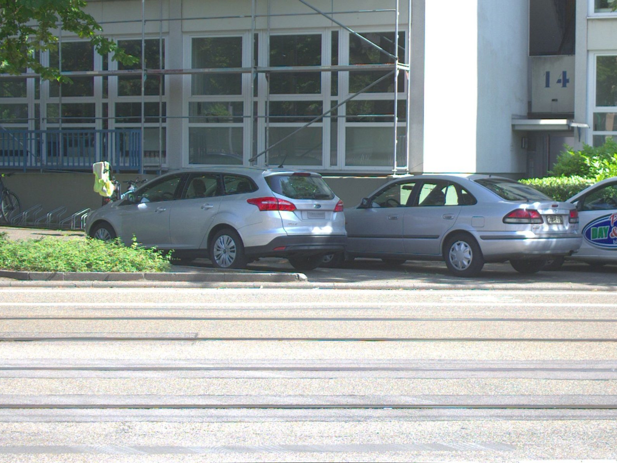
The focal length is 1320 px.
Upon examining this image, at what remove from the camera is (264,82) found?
26663mm

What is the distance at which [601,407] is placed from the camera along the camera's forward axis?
8.48 metres

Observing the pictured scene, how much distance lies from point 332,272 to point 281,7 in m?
10.0

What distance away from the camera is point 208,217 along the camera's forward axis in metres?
18.4

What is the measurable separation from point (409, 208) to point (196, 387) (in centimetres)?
1030

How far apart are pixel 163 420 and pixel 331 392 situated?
1.36 meters

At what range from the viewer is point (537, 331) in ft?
39.8

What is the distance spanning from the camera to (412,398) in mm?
8549

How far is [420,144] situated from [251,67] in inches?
240

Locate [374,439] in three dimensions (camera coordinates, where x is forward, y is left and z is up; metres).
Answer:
(7.42, -0.37, -1.16)

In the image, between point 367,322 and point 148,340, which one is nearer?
point 148,340

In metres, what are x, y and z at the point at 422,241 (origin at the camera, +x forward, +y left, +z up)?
(18.90, -1.62, -0.14)

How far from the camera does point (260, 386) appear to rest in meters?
9.04

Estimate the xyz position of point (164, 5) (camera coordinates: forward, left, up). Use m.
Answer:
(28.53, 3.11, 4.83)

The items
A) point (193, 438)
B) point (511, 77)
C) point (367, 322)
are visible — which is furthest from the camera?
point (511, 77)

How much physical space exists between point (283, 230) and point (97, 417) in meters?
9.74

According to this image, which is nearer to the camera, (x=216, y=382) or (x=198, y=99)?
(x=216, y=382)

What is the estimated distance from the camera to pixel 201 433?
25.0 ft

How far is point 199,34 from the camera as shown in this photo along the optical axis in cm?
2833

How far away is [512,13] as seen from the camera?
1212 inches

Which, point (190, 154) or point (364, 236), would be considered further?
point (190, 154)

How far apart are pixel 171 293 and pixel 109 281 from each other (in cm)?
124

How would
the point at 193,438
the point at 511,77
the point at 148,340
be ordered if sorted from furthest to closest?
the point at 511,77 → the point at 148,340 → the point at 193,438
